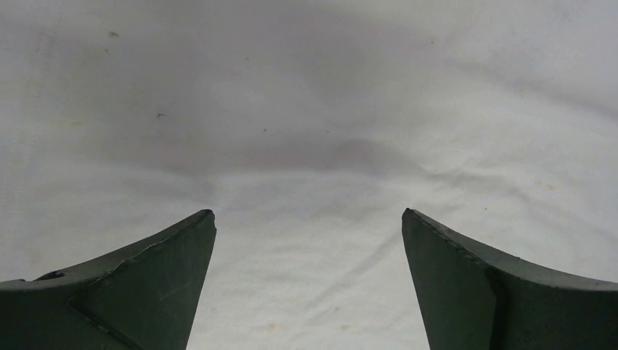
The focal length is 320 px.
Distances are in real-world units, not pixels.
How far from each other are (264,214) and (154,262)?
0.260 feet

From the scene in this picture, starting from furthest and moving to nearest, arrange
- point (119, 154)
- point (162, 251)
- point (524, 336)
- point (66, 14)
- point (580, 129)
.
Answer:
point (580, 129), point (119, 154), point (66, 14), point (162, 251), point (524, 336)

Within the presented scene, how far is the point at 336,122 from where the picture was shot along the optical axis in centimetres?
15.1

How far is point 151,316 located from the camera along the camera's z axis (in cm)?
9.1

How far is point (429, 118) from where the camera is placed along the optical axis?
0.157m

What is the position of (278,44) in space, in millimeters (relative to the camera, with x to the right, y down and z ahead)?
(-14, -56, 133)

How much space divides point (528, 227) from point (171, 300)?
21.0 cm

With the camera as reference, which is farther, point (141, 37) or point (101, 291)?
point (141, 37)

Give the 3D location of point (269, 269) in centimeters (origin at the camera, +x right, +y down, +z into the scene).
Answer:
(-2.5, 5.3, 18.6)

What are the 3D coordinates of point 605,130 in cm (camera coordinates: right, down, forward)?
(16.6, -2.7, 17.7)

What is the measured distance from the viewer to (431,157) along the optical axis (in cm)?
16.8

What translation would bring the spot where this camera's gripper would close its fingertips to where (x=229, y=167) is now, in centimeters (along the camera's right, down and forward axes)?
(-3.8, -2.4, 0.5)

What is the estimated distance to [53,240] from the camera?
158 mm

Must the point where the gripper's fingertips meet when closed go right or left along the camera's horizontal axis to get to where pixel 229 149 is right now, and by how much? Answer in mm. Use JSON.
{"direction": "left", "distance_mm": 37}

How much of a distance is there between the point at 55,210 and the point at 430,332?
0.175 meters

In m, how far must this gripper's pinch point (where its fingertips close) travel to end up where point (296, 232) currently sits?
0.031

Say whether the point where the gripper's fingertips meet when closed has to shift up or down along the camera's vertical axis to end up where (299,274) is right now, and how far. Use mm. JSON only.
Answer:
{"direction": "down", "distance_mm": 39}

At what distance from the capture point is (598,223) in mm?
209

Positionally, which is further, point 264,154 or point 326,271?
point 326,271

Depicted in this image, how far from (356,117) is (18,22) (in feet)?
0.449

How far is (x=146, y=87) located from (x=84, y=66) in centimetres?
2.4

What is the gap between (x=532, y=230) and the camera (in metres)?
0.203

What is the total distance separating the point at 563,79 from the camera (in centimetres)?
15.9

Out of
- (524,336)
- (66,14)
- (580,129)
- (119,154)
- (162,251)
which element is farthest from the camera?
(580,129)

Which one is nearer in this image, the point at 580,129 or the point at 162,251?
the point at 162,251

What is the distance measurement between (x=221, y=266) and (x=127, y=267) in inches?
4.04

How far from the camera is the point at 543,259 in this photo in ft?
0.712
